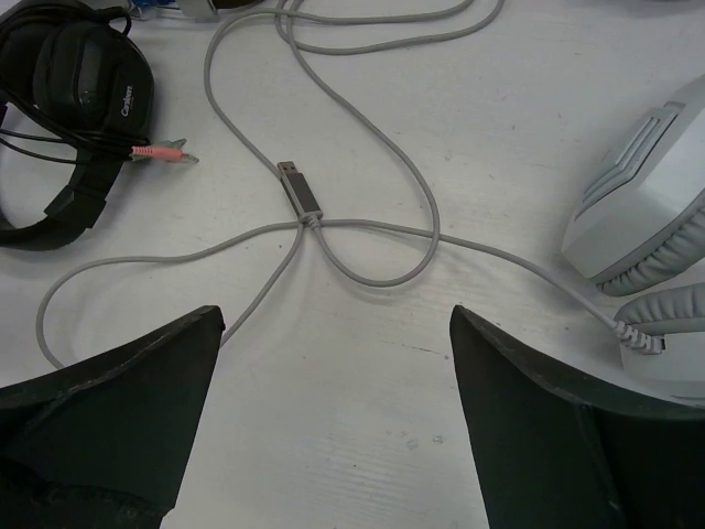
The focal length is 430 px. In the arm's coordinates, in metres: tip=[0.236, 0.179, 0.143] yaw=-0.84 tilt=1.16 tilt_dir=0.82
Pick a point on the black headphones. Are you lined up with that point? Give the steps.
Black headphones: at (74, 72)
Spot straight below the gripper: (383, 349)
Gap right in the picture ≈ -0.186 m
Gap up in the picture ≈ 0.170 m
Picture right, in the arm's axes = (cos(yaw), sin(yaw)) = (cos(-0.84), sin(-0.84)) = (0.667, -0.745)
Picture up, in the arm's axes = (-sin(yaw), cos(yaw)) = (0.745, 0.667)
Move = gap right * picture right + gap up * picture up = -0.186 * (0.667, -0.745) + 0.170 * (0.745, 0.667) = (0.003, 0.252) m
Target = tip + move = (0.236, 0.179) + (0.003, 0.252) = (0.239, 0.431) m
Distance to move = sqrt(0.003^2 + 0.252^2) = 0.252 m
Lined up (within 0.02 m)? 0.252 >= 0.02, so no
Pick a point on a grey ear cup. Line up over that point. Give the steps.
Grey ear cup: at (669, 311)
Spot straight below the gripper: (383, 349)
Gap right in the picture ≈ 0.132 m
Gap up in the picture ≈ 0.009 m
Picture right, in the arm's axes = (cos(yaw), sin(yaw)) = (cos(-0.84), sin(-0.84)) = (0.667, -0.745)
Picture up, in the arm's axes = (-sin(yaw), cos(yaw)) = (0.745, 0.667)
Move = gap right * picture right + gap up * picture up = 0.132 * (0.667, -0.745) + 0.009 * (0.745, 0.667) = (0.095, -0.092) m
Target = tip + move = (0.236, 0.179) + (0.095, -0.092) = (0.331, 0.087) m
Distance to move = sqrt(0.095^2 + (-0.092)^2) = 0.132 m
Lined up before moving (within 0.02 m)? 0.132 >= 0.02, so no
